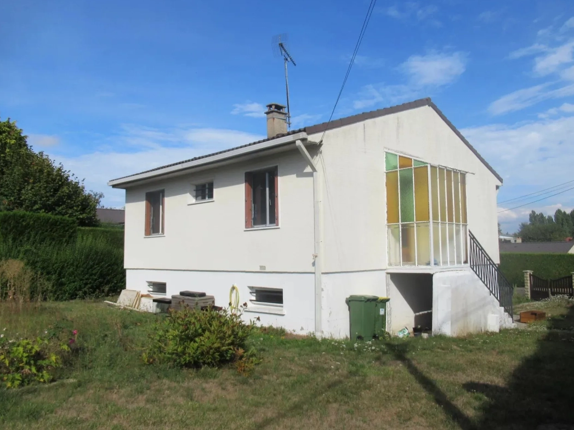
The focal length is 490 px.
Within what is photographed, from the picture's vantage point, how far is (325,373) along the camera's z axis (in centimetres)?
711

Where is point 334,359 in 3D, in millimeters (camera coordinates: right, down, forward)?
(776, 2352, 7979)

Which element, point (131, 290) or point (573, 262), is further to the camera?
point (573, 262)

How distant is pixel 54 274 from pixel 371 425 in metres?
13.3

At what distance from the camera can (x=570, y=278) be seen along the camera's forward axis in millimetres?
21915

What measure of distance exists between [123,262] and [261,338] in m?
10.0

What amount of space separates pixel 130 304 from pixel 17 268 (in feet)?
11.6

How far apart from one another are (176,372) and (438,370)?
3885mm

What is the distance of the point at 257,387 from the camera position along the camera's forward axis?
630cm

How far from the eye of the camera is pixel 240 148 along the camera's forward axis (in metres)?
10.9

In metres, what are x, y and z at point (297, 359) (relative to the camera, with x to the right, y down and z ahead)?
(0.18, 2.32, 7.90)

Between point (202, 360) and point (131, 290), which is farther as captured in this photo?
point (131, 290)

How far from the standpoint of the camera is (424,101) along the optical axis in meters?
13.2

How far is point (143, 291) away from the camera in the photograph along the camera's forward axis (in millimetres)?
14839

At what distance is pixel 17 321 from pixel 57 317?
714mm

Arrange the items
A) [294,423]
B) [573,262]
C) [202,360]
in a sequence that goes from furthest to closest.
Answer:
[573,262] → [202,360] → [294,423]

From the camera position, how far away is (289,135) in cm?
979

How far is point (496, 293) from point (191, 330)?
9.20 m

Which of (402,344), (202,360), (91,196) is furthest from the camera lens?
(91,196)

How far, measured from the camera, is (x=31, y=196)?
19.7 meters

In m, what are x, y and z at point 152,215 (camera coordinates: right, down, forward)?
(-4.07, 0.01, 14.94)

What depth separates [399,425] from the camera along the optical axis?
17.0 ft

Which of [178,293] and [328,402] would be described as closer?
[328,402]
